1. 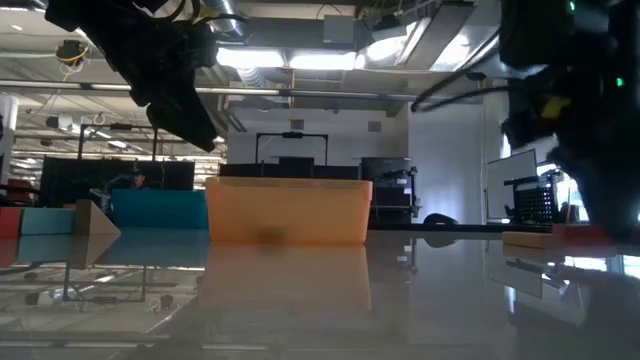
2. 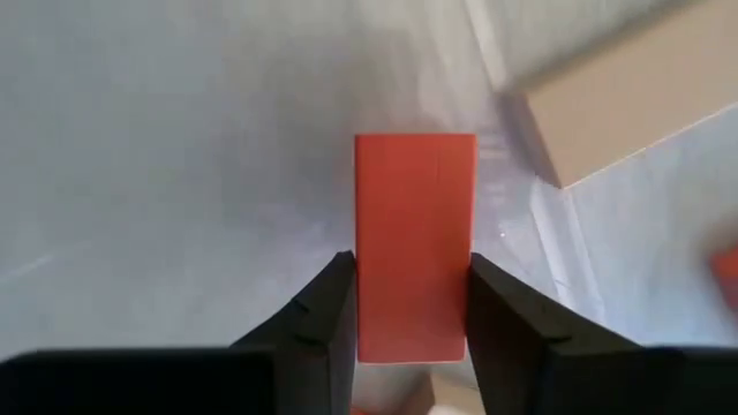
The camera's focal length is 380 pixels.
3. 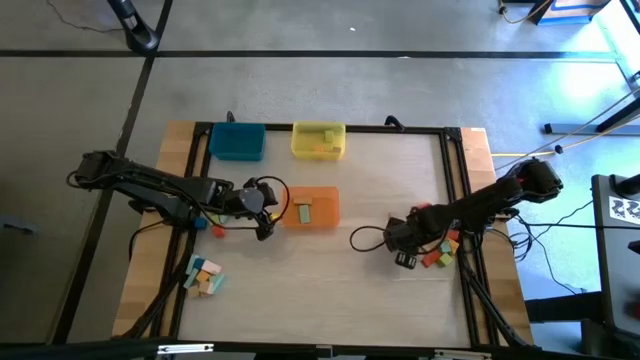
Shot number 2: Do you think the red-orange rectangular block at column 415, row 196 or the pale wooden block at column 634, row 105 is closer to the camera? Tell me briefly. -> The red-orange rectangular block is nearer the lens.
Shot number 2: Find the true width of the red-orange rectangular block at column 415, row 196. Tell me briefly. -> It's about 1.1 inches across.
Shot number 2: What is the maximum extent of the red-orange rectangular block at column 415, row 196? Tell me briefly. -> Estimated 2.2 inches.
